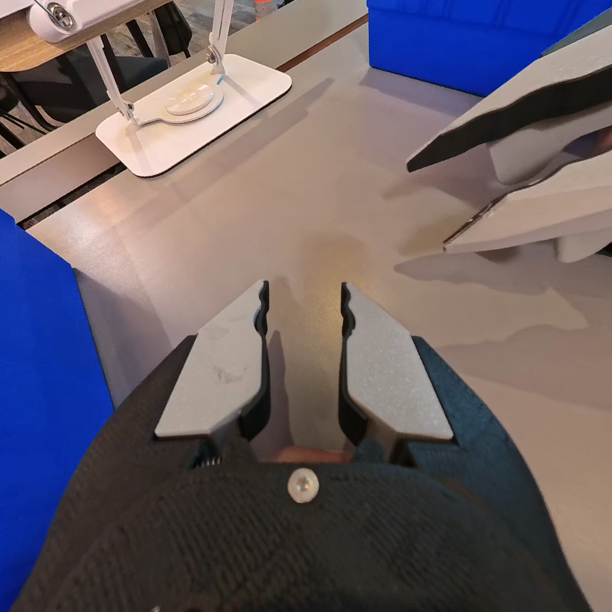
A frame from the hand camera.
[request] Not the pixel distance, the real one: how far is the spot at pixel 242,164 from the spot at pixel 492,292? No need to be exact. Tell me briefly.
[reply] Around 25 cm, point to point.
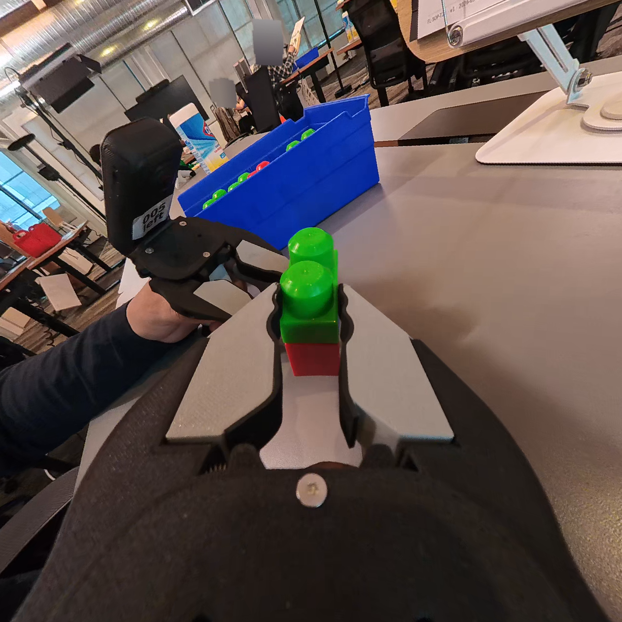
[request] Not the pixel distance, the real one: how far is the spot at pixel 349,142 from the spot at pixel 60,367? No need to be exact. Tell me briefly.
[reply] Around 42 cm, point to point.
